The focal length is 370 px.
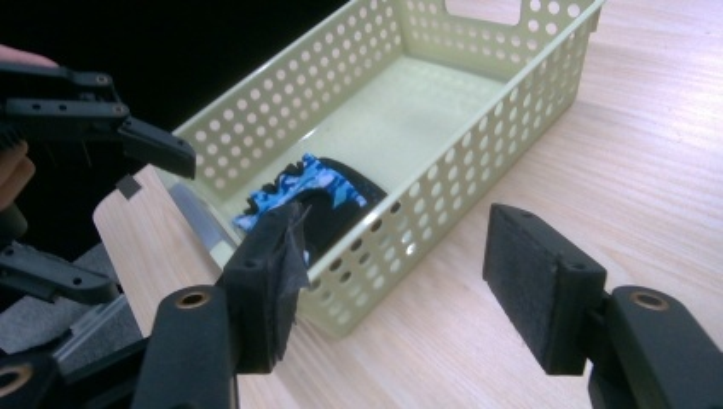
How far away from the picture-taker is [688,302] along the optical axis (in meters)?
0.192

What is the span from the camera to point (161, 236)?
1.193ft

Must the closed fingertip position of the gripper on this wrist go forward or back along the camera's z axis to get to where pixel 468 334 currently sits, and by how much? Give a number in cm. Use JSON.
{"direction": "forward", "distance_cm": 10.6}

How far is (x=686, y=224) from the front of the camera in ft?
0.707

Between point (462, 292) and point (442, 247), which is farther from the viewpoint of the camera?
point (442, 247)

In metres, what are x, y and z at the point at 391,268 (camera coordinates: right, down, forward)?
(0.019, 0.041, 0.236)

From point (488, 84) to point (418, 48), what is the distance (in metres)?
0.101

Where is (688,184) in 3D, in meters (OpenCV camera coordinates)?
(0.204, -0.012, 0.229)

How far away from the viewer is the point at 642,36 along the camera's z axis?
31.8 centimetres

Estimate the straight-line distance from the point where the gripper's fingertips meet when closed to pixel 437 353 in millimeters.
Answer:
137

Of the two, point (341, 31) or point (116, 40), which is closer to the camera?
point (341, 31)

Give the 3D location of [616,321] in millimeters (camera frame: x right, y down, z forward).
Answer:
(44, 20, 63)

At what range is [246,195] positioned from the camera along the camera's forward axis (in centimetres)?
35.9

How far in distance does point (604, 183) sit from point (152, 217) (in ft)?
1.334

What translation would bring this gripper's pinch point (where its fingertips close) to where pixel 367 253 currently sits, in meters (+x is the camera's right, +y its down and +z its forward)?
(-0.005, 0.021, 0.096)

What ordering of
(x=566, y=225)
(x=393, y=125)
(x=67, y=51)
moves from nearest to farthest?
(x=566, y=225)
(x=393, y=125)
(x=67, y=51)

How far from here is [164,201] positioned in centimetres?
39.5

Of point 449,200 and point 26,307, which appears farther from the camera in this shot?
point 26,307

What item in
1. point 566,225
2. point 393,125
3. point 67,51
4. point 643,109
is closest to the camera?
point 566,225

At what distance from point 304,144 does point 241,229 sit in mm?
116

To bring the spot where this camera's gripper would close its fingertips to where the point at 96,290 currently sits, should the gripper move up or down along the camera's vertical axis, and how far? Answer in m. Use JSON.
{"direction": "down", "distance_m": 0.030}

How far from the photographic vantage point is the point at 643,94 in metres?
0.281

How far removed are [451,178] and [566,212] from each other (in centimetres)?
8.5

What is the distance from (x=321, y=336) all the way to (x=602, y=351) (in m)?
0.203

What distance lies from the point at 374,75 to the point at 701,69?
27.5 cm

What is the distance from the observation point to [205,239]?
0.217 metres

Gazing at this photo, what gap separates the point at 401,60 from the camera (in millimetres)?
410
